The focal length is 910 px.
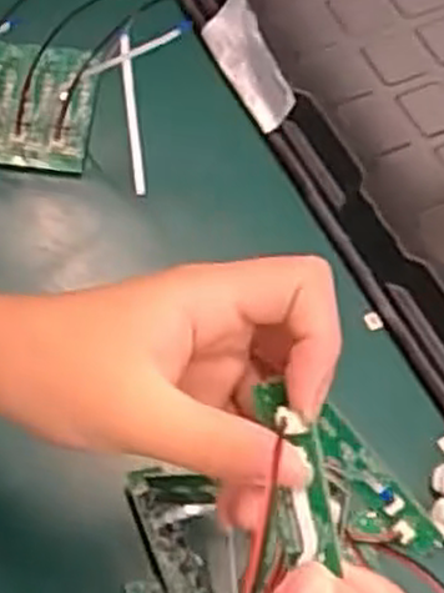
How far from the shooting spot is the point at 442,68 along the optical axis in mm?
535

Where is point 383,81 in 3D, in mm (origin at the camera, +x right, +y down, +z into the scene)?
(92, -123, 526)

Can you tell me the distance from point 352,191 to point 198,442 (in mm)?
251

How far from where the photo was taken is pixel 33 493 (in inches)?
17.40

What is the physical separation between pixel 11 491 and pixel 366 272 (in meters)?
0.206

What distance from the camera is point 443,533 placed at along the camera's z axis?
1.391 ft

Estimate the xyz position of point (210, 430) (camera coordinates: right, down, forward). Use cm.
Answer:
(-0.4, 3.8, 26.5)

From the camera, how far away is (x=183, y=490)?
403 mm

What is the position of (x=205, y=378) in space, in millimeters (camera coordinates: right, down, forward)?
(-6, 26, 297)

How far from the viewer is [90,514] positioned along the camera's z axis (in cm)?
44.3

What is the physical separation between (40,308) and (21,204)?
0.228 m

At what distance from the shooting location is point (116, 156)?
19.57 inches

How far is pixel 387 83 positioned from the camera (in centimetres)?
52.7

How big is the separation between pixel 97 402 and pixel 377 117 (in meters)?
0.309

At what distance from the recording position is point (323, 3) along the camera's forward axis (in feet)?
1.792

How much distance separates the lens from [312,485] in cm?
27.7

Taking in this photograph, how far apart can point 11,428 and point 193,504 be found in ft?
0.329

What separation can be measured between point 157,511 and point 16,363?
0.512ft
